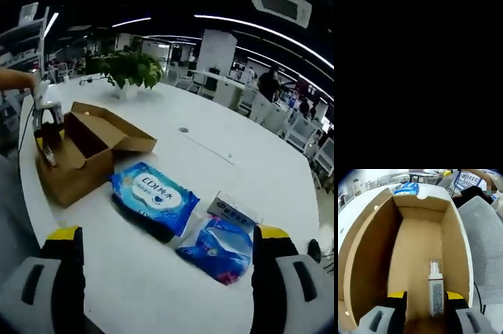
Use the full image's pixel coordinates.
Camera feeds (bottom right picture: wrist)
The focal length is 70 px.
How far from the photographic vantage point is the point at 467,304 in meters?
0.056

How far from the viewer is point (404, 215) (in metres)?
0.206

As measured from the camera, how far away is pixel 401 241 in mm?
180

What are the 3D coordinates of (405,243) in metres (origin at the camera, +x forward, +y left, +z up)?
(0.179, 0.038, 0.021)

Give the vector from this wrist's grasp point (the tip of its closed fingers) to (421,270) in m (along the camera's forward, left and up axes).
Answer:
(0.037, 0.005, 0.021)

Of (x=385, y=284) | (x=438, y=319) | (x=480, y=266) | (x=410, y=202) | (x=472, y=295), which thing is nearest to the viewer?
(x=472, y=295)

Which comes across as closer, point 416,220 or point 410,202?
point 410,202

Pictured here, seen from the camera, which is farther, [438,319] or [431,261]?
[431,261]

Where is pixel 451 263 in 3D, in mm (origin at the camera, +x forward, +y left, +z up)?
(124, -58, -22)

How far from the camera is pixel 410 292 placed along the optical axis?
133 mm

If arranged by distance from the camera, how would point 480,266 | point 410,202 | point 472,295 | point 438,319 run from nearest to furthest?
point 472,295 < point 438,319 < point 410,202 < point 480,266

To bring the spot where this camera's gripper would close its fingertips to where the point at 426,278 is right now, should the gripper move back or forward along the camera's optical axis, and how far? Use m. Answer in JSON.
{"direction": "forward", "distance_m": 0.030}

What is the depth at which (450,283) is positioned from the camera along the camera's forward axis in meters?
0.115

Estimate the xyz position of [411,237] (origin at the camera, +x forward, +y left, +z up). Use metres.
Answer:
(0.189, 0.024, 0.039)

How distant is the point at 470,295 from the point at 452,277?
0.051 m

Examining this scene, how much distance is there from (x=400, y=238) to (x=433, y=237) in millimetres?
89

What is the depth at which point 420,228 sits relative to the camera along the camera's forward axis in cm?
20.6

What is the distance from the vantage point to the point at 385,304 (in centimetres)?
6.1

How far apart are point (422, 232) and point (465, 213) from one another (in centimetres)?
25.5

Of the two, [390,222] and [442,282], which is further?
[390,222]

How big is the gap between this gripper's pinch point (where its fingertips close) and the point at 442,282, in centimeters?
3.3

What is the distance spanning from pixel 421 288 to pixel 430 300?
3.5 centimetres

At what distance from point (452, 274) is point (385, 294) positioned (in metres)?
0.147

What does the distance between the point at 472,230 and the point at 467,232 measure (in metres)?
0.025

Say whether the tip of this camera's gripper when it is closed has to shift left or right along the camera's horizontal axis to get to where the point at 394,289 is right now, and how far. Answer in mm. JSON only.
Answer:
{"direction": "left", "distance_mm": 65}

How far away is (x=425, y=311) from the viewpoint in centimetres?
11.7

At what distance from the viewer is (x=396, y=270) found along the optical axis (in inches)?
5.91
